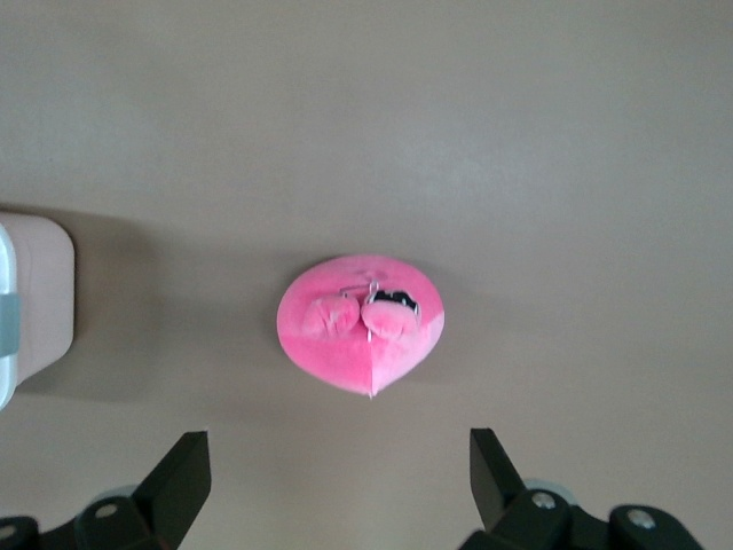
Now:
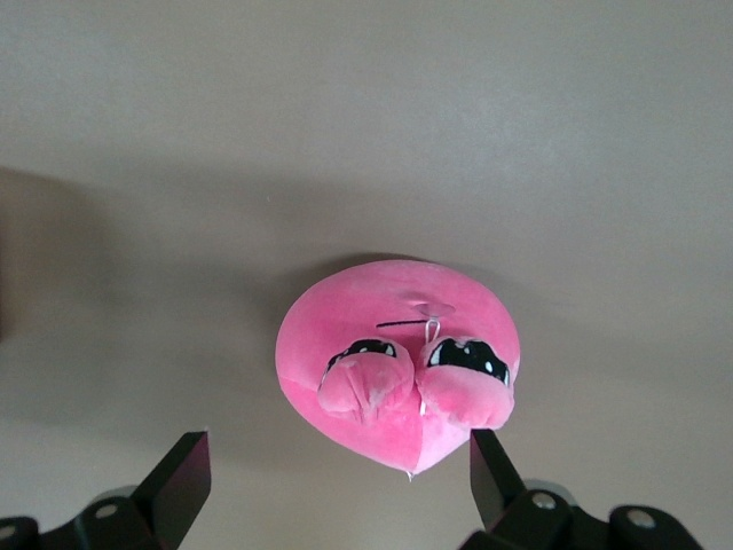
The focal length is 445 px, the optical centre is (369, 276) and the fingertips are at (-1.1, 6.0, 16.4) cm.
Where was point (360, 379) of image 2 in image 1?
[325, 308]
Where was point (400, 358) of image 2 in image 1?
[350, 299]
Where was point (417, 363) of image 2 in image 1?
[361, 303]
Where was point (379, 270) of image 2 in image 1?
[343, 260]
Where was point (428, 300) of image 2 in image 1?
[372, 272]
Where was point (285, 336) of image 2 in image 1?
[283, 306]
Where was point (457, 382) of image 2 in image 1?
[382, 308]
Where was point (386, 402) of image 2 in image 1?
[340, 320]
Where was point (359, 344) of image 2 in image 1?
[326, 295]
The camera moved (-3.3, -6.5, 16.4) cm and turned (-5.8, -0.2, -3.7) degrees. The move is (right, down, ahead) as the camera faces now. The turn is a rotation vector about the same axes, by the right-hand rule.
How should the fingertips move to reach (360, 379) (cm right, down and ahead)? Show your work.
In image 1: (325, 308)
Lens distortion: small
Without the rotation = (325, 308) rotated by (5.8, 0.2, 3.7) degrees = (326, 260)
Shift in y = 260 - 379 = -119 px
Pixels from centre = 260 - 276 = -16 px
Depth = (focal length * move down - pixels from centre * move ahead) / shift = (445 * (-6.5) - (-16) * 16.4) / (-119) = (-2892.5 - (-262.4)) / (-119) = -2630.1 / (-119) = 22.1 cm
Right of the camera = (x - centre x) * depth / focal length = (360 - 369) * 22.1 / 445 = -0.4 cm
Down from the camera = (y - centre y) * depth / focal length = (379 - 276) * 22.1 / 445 = 5.1 cm
From the fingertips = (right, down, depth) - fingertips = (-0.4, 5.1, 22.1) - (-1.1, 6.0, 16.4) = (0.7, -0.9, 5.7) cm
Would closing now pinch that exact spot? no
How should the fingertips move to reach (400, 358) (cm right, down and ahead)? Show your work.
In image 1: (350, 299)
Lens distortion: small
Without the rotation = (350, 299) rotated by (5.8, 0.2, 3.7) degrees = (352, 253)
Shift in y = 253 - 358 = -105 px
Pixels from centre = 253 - 276 = -23 px
Depth = (focal length * move down - pixels from centre * move ahead) / shift = (445 * (-6.5) - (-23) * 16.4) / (-105) = (-2892.5 - (-377.2)) / (-105) = -2515.3 / (-105) = 24.0 cm
Right of the camera = (x - centre x) * depth / focal length = (400 - 369) * 24.0 / 445 = 1.7 cm
Down from the camera = (y - centre y) * depth / focal length = (358 - 276) * 24.0 / 445 = 4.4 cm
From the fingertips = (right, down, depth) - fingertips = (1.7, 4.4, 24.0) - (-1.1, 6.0, 16.4) = (2.8, -1.6, 7.6) cm
Would closing now pinch that exact spot? no
